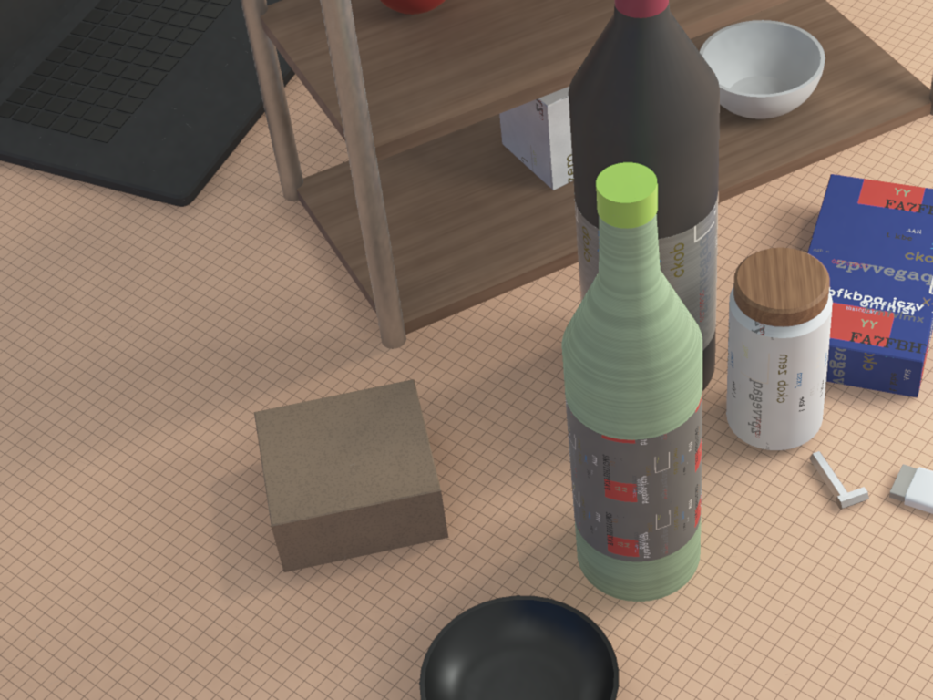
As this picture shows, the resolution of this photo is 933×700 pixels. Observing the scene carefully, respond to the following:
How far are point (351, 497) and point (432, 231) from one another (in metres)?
0.280

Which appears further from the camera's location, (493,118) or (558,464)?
(493,118)

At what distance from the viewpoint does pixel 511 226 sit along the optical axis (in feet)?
4.223

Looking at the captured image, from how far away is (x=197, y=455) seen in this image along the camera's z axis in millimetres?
1177

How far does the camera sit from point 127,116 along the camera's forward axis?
1.415 m

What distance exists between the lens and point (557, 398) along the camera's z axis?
46.57 inches

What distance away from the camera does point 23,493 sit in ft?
3.831

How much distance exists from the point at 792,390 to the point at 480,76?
0.943 feet

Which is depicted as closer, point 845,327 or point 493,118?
point 845,327

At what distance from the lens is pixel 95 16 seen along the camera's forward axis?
151.4 cm

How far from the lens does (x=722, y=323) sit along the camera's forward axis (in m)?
1.217

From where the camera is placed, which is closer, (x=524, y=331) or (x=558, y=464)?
(x=558, y=464)

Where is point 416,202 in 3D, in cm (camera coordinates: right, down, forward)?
(-3.7, -10.9, 131.4)

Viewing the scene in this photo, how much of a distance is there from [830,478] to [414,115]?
1.147ft

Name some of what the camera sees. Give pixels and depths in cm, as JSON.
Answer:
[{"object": "plug", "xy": [914, 488], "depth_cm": 109.4}, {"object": "bowl", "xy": [763, 66], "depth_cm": 137.3}]

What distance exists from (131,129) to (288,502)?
0.449m

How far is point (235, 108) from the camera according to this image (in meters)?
1.410

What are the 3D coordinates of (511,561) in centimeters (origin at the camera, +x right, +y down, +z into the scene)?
(2.8, 13.1, 109.3)
